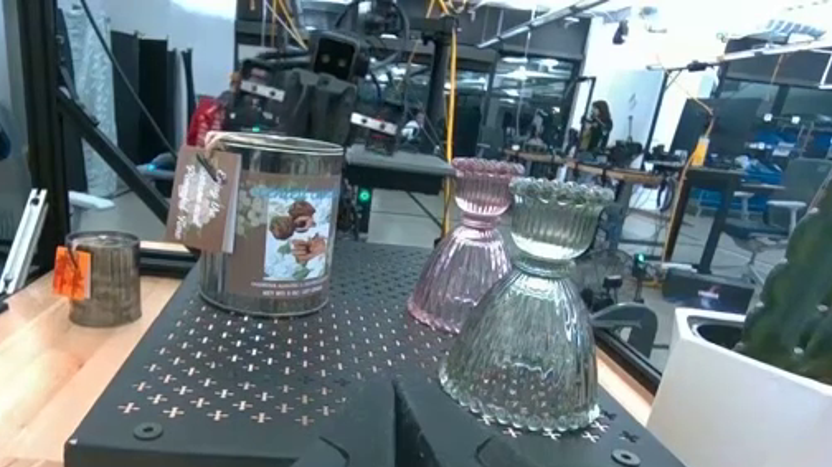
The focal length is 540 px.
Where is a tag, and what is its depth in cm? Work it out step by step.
Location: (71, 281)
Endpoints: (71, 254), (71, 299)
Size in pixels = 299 - 254 = 45 px
Physical size ≈ 4.8 cm
Distance = focal length · physical size / size in pixels = 540 · 4.8 / 45 = 57.6 cm
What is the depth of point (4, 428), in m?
0.394
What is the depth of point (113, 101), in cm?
501.1
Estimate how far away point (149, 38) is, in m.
4.969
